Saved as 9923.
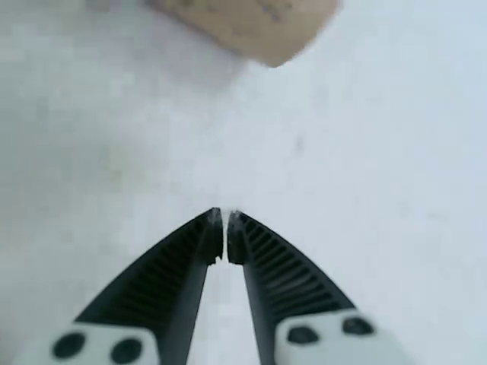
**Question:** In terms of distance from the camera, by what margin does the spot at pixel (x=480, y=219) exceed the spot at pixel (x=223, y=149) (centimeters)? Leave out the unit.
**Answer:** 9.8

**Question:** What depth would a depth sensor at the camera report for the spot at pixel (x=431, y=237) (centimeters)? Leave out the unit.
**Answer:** 26.5

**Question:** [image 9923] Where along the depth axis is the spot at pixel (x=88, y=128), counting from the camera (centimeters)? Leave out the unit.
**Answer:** 16.5

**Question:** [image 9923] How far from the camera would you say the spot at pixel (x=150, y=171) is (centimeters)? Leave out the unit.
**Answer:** 17.7

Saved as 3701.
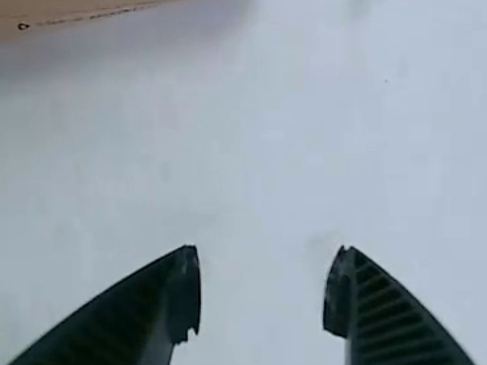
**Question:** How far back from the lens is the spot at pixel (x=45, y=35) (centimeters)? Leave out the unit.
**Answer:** 20.8

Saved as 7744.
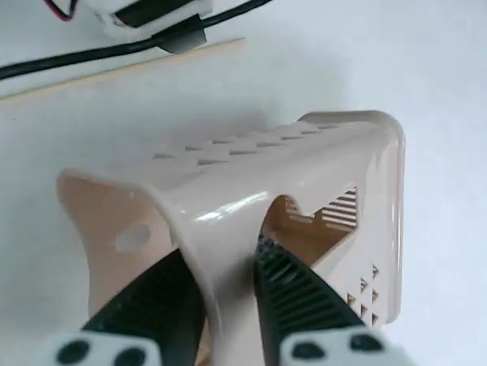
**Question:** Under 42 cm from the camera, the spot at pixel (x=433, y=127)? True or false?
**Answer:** True

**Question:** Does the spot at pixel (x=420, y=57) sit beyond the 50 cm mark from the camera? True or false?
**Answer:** False

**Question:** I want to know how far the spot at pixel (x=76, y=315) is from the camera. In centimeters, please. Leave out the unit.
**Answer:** 25.4

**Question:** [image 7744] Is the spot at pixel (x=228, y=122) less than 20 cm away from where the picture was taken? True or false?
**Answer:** False

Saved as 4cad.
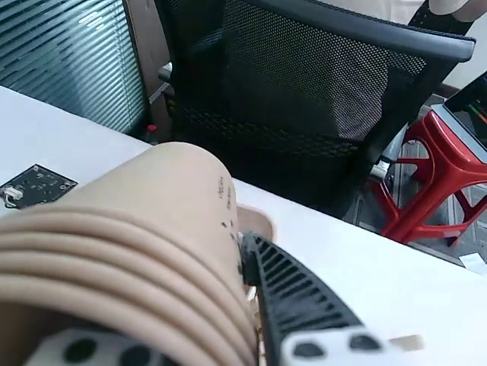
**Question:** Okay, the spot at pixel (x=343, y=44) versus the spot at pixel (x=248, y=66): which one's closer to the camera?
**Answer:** spot at pixel (x=343, y=44)

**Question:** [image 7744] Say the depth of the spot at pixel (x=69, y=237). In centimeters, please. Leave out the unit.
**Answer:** 25.2

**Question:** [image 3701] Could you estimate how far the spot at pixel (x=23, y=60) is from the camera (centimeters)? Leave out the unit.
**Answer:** 20.7

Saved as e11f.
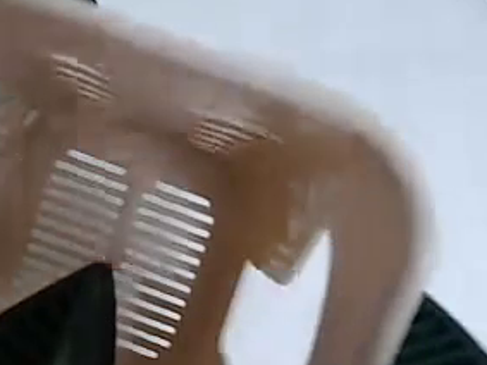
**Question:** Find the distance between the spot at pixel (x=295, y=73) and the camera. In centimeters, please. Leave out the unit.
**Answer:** 33.2

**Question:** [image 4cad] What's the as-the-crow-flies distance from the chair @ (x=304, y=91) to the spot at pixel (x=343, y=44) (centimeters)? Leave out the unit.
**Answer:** 10.2

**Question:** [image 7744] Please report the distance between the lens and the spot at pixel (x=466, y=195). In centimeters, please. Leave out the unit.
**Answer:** 31.8

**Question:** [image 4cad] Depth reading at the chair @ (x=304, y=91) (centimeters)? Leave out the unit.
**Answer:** 49.8

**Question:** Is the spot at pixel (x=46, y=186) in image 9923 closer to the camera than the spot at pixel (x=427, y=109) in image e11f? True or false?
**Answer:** True

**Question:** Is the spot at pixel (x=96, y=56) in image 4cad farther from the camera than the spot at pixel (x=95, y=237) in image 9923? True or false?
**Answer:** True

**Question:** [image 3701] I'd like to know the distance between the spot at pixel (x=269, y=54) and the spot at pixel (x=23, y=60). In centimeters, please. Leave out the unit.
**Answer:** 9.0

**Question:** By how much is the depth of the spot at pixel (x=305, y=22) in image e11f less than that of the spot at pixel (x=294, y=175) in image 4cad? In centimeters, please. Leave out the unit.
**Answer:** 29.3

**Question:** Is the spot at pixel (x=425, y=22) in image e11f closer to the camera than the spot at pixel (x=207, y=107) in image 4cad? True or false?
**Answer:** True

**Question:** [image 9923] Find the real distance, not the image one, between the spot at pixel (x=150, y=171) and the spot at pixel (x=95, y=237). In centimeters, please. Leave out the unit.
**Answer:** 4.0

